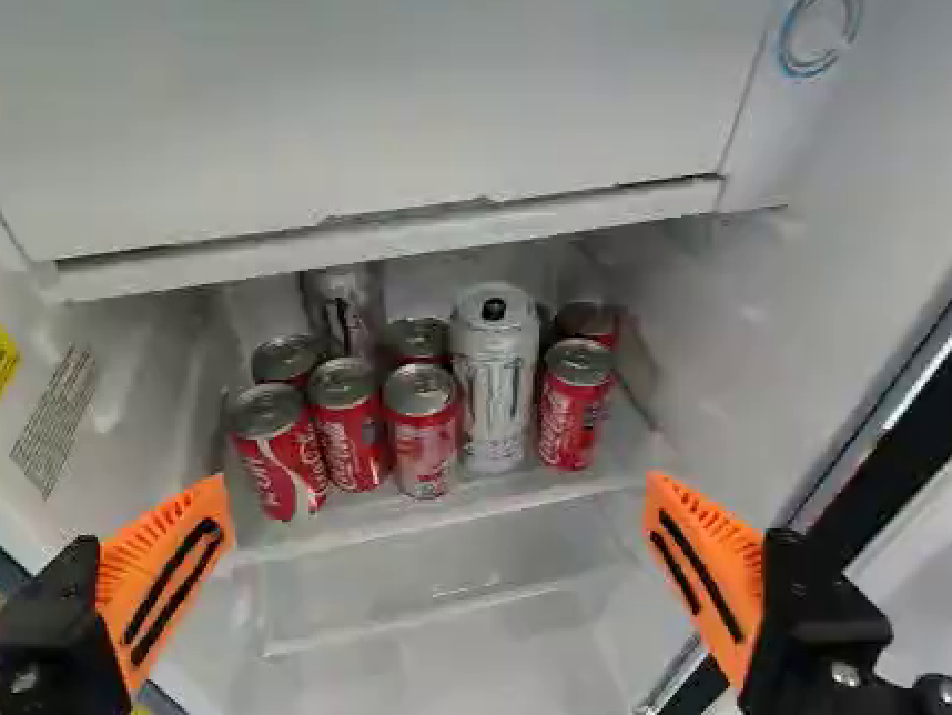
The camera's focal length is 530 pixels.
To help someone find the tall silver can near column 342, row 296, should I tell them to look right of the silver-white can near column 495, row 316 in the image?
No.
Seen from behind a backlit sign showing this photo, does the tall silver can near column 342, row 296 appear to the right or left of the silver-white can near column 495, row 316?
Right.
